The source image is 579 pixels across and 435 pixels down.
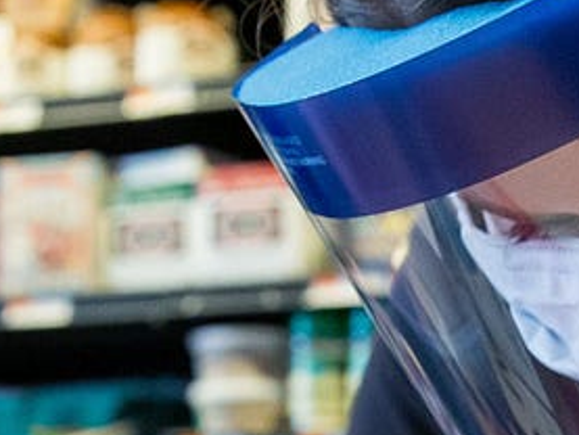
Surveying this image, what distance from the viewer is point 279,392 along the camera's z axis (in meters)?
3.53

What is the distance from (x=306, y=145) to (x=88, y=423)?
9.57ft

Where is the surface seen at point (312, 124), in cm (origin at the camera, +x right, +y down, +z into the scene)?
(1, -3, 79)

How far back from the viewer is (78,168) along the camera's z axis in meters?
3.67

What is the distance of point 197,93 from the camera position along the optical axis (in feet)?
11.7

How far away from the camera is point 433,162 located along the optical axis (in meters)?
0.77

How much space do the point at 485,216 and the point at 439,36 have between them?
0.11m

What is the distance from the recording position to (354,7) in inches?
33.7

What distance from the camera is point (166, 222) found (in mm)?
3574

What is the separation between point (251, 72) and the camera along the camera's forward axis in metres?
0.88

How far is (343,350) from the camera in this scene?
3426 mm

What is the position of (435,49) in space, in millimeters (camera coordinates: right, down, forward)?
(51, -58, 745)

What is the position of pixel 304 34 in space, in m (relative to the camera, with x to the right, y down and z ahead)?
(0.01, -0.08, 0.90)

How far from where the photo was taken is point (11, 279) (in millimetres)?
3684
